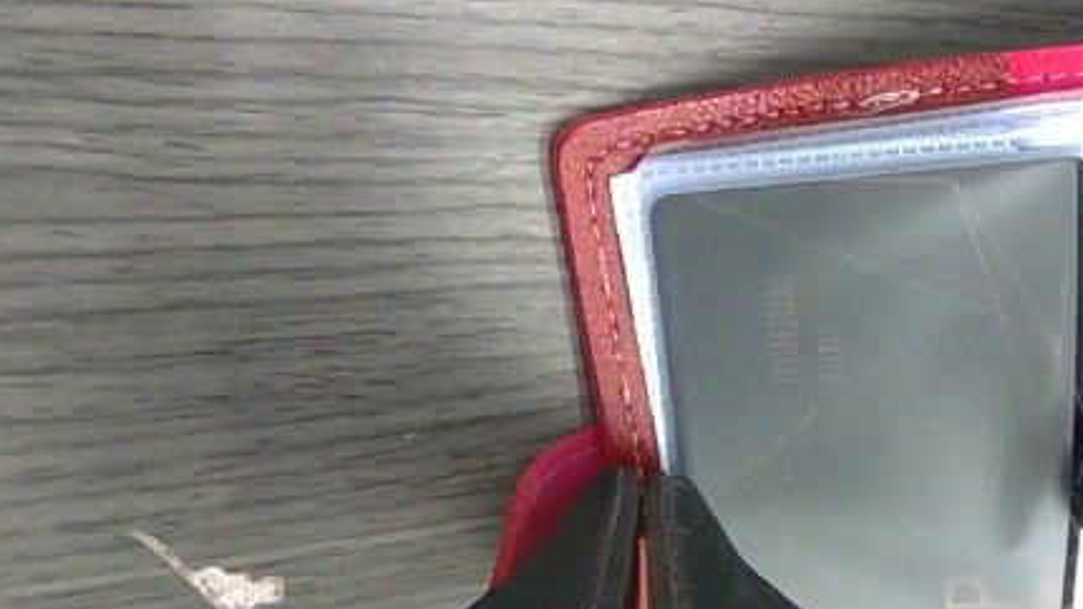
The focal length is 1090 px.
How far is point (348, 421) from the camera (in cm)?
13.3
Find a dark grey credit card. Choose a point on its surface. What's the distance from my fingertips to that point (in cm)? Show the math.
Where the fingertips would meet: at (633, 492), depth: about 14.9 cm
Dark grey credit card: at (867, 298), depth: about 14.5 cm
Forward = object depth - fingertip depth = 14.5 - 14.9 = -0.4 cm
Right of the fingertips: about 3.1 cm
Down from the fingertips: about -2.6 cm
Total distance = sqrt(forward^2 + right^2 + down^2) = sqrt((-0.4)^2 + 3.1^2 + (-2.6)^2) = 4.1 cm
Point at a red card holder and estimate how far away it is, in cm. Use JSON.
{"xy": [600, 147], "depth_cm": 13.4}
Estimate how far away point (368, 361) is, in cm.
13.2
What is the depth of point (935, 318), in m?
0.147
